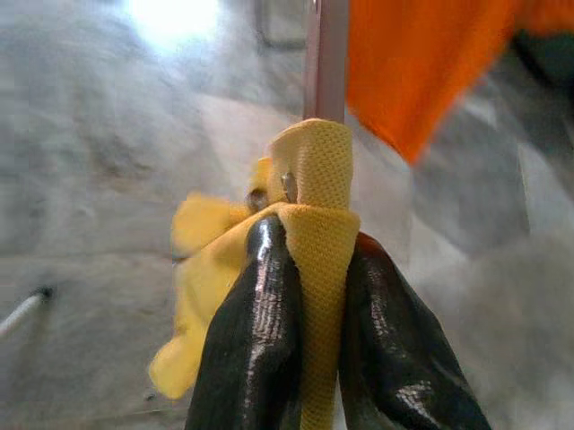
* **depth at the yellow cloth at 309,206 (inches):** 3
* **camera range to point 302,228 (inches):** 3
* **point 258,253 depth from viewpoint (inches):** 3
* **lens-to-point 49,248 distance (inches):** 30
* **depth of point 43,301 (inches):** 27
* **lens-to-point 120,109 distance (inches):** 38
